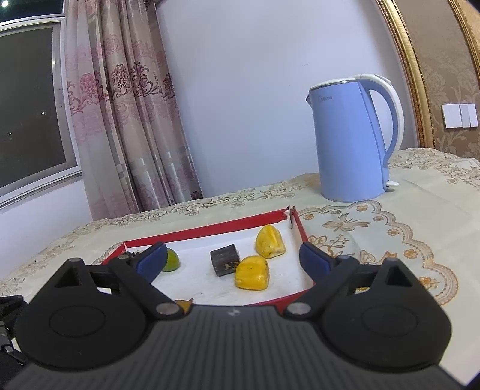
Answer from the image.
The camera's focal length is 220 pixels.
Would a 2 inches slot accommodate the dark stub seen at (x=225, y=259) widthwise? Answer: Yes
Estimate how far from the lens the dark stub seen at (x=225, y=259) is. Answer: 26.6 centimeters
